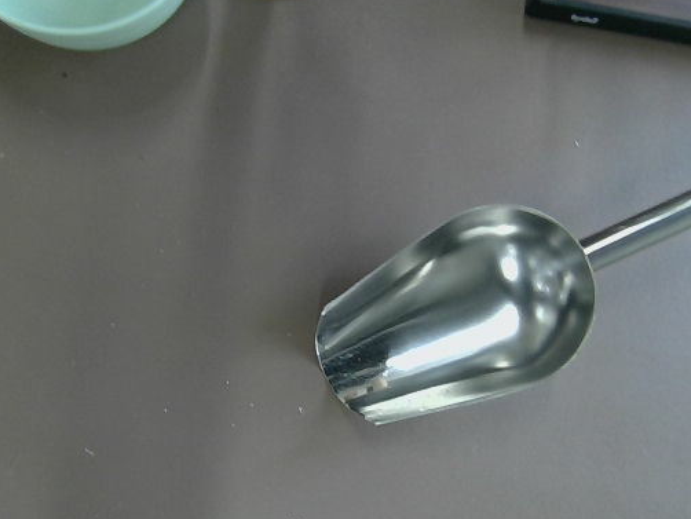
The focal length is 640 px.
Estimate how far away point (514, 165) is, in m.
0.38
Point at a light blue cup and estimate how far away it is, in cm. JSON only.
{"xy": [102, 29], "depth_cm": 30.7}
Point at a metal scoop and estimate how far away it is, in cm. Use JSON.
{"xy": [478, 310], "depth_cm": 34.6}
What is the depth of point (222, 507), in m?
0.36
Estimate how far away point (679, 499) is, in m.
0.37
